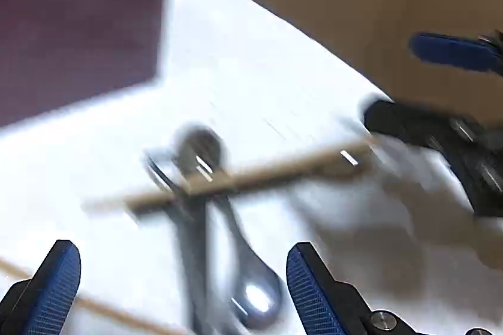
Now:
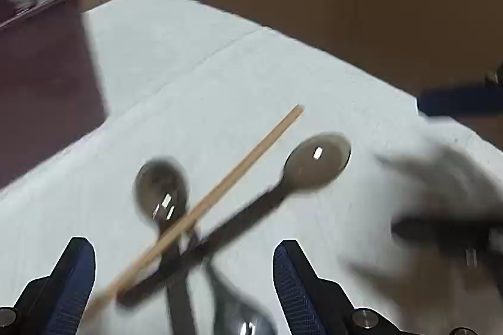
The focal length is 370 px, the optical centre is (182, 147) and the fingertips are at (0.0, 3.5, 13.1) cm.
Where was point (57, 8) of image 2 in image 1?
out of view
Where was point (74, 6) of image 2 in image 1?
out of view
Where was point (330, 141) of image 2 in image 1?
[356, 149]
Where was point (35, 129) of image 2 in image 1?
[89, 67]
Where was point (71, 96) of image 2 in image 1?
[130, 50]
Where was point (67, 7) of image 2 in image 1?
out of view
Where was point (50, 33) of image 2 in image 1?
out of view
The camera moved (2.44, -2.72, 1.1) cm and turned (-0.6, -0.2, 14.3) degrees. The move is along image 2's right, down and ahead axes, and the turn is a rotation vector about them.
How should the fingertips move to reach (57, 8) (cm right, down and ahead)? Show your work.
In image 1: out of view, so can't triangulate
Depth by eye ≈ 19.5 cm
Right of the camera ≈ -7.2 cm
Down from the camera ≈ -8.1 cm
Offset = (right, down, depth) - fingertips = (-7.2, -8.1, 19.5) - (0.0, 3.5, 13.1) = (-7.2, -11.6, 6.4) cm
Between the fingers? no
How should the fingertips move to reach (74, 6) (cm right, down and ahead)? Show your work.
In image 1: out of view, so can't triangulate
Depth by eye ≈ 20.3 cm
Right of the camera ≈ -6.5 cm
Down from the camera ≈ -8.4 cm
Offset = (right, down, depth) - fingertips = (-6.5, -8.4, 20.3) - (0.0, 3.5, 13.1) = (-6.5, -11.9, 7.2) cm
Between the fingers? no
